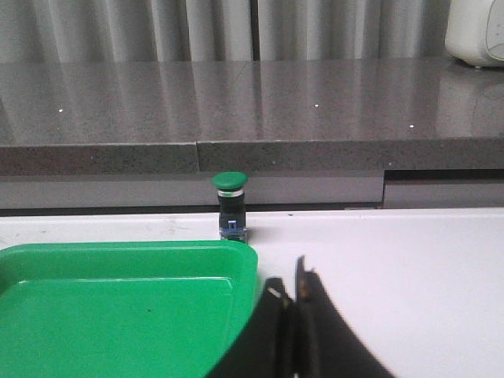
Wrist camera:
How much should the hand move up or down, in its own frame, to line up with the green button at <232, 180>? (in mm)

It's 88 mm down in the gripper's frame.

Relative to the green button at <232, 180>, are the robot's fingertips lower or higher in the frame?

The robot's fingertips are lower in the frame.

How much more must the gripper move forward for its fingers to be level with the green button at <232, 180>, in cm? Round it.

Approximately 35 cm.

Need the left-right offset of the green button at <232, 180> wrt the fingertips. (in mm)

Close to 62 mm left.

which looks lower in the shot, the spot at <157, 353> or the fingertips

In the shot, the spot at <157, 353> appears lower than the fingertips.

